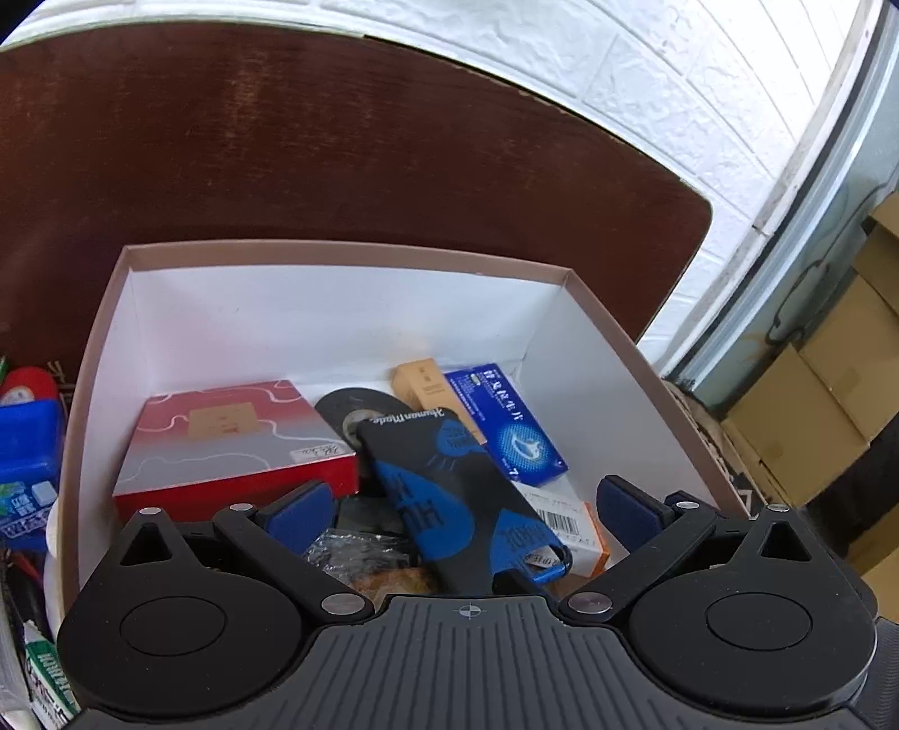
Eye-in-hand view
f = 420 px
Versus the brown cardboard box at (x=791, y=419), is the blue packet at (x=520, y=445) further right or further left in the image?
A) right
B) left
B)
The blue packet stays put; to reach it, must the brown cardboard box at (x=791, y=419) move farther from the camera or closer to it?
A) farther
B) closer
B)
